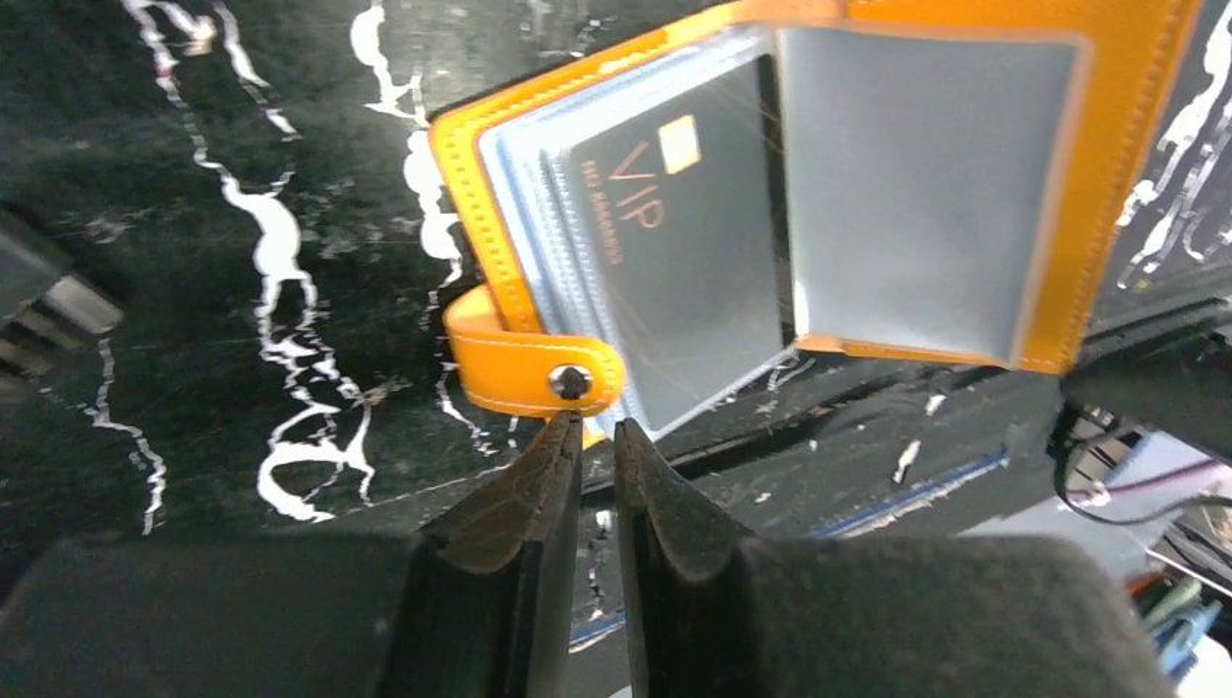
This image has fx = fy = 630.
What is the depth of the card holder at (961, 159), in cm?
13.2
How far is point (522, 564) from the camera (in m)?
0.067
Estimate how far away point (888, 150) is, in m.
0.148
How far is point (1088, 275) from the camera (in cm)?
14.6
